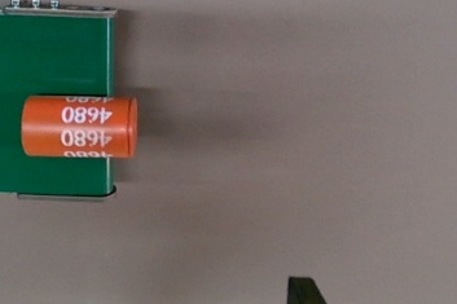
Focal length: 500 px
A ruler laid along the orange cylinder would read about 8.5 cm.
The orange cylinder has a width of 4.5 cm.
